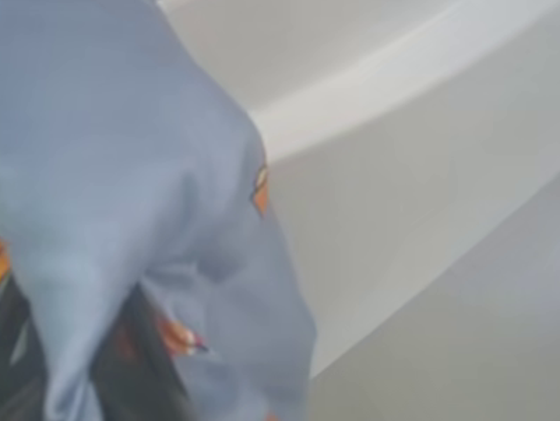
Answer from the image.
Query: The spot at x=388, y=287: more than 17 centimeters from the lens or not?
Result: yes
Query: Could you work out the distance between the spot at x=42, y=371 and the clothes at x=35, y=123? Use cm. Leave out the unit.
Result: 3.3
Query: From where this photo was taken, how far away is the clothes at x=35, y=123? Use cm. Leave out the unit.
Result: 8.9
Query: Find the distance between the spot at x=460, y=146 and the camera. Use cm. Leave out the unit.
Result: 28.8
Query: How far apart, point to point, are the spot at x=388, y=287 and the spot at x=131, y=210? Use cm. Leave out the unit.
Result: 31.2
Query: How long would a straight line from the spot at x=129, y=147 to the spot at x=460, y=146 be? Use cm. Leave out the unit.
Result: 21.4
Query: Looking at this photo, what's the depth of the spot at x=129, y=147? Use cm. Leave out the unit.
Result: 9.3
